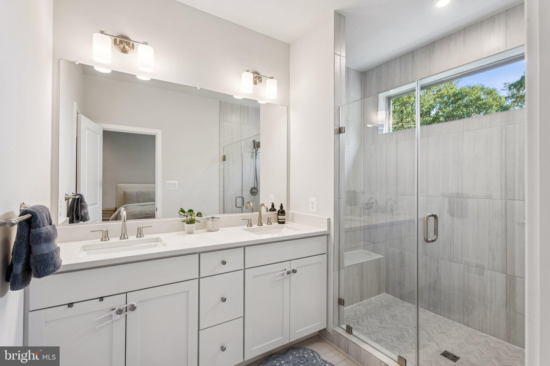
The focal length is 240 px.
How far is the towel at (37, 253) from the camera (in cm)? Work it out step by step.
Opposite edges: (28, 207), (28, 285)
Actual span ≈ 30.7 cm
Span in the image = 285 - 207 = 78 px
Distance from the camera = focal length · actual span / span in the image = 240 · 30.7 / 78 = 94.5 cm
